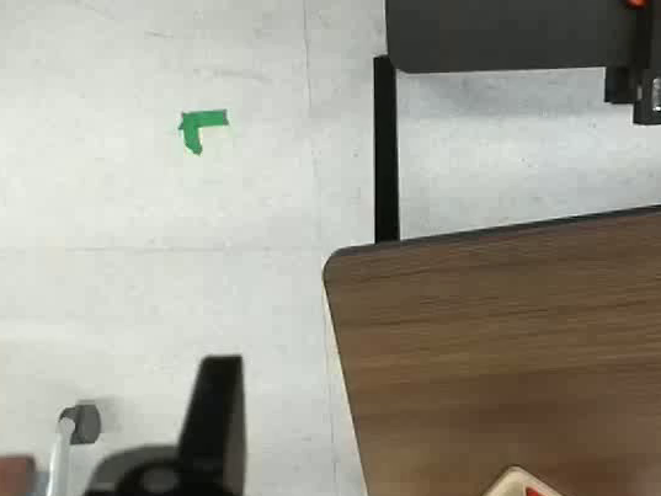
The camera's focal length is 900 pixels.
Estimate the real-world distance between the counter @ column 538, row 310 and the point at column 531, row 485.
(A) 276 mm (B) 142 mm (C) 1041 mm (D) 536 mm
(B)
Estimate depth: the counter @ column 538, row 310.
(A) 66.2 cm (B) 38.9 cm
(A)
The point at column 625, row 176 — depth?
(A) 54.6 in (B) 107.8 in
(A)
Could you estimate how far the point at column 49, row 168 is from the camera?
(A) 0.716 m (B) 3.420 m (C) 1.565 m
(C)
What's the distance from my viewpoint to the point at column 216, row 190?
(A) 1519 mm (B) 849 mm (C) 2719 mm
(A)
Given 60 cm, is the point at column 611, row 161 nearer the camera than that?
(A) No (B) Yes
(A)
